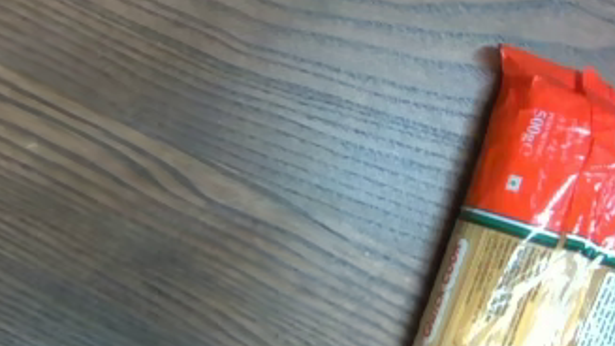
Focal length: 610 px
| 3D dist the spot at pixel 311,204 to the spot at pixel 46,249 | 112 millimeters |
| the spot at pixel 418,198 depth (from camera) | 263 millimeters |
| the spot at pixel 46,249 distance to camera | 242 millimeters |
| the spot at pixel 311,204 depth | 257 millimeters |
